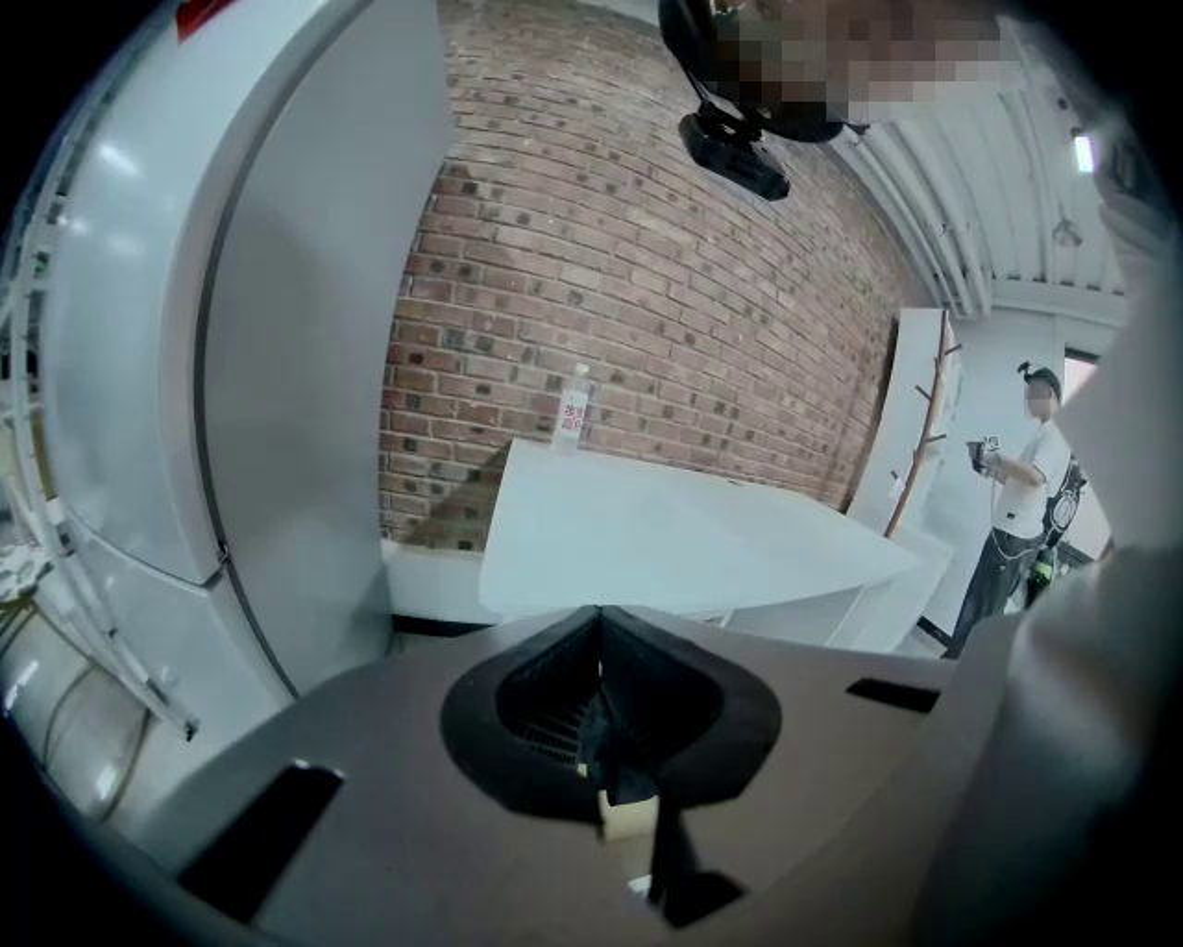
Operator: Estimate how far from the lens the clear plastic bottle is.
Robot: Around 636 millimetres
